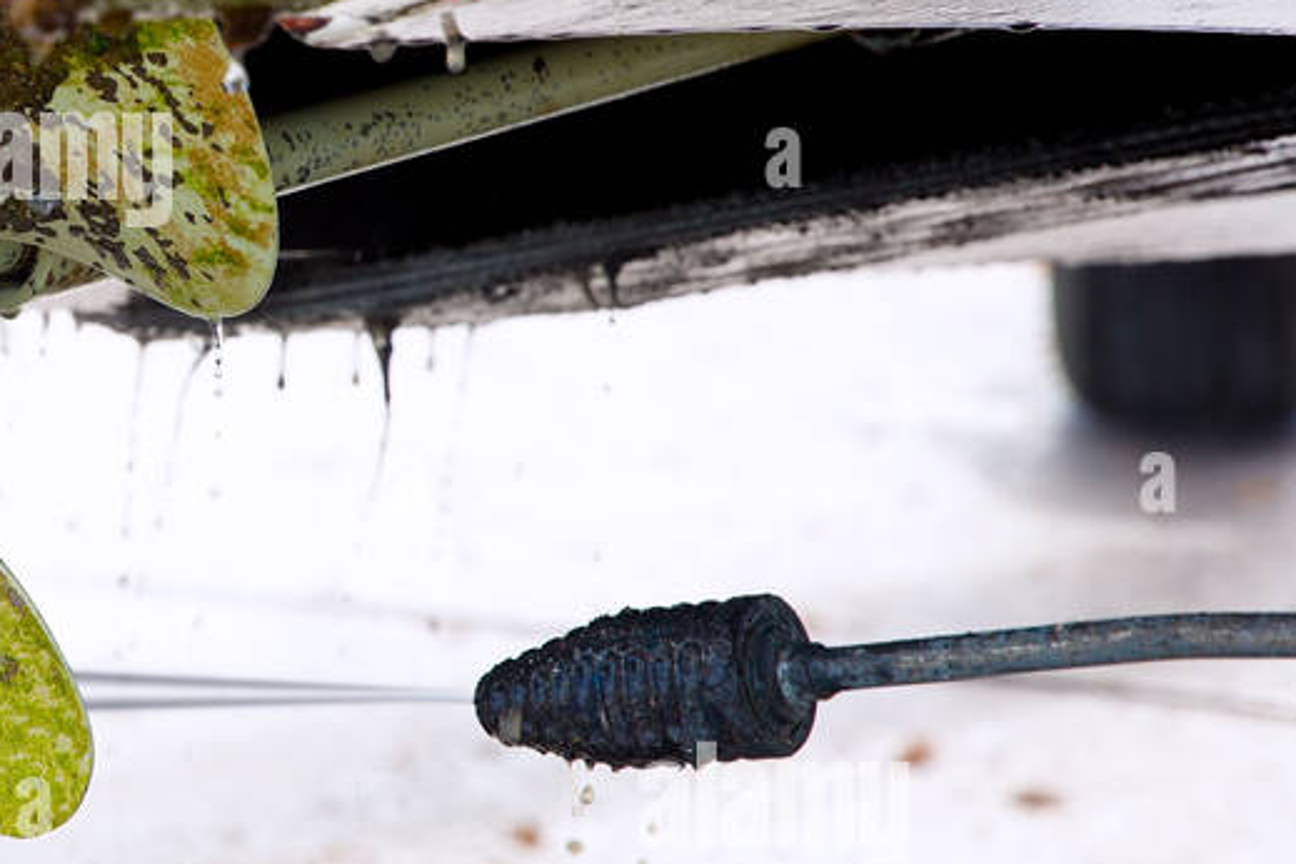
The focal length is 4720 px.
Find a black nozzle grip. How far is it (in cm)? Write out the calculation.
Location: (657, 685)
Edges: (478, 705), (795, 672)
Span in pixels = √((795 - 478)² + (705 - 672)²) = 319 px
Physical span ≈ 11.9 cm
Distance = focal length × physical span / span in pixels = 4720 × 11.9 / 319 = 176.1 cm
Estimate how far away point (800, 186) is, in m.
2.419
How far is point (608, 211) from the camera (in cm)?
250.0
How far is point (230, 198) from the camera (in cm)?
186.7
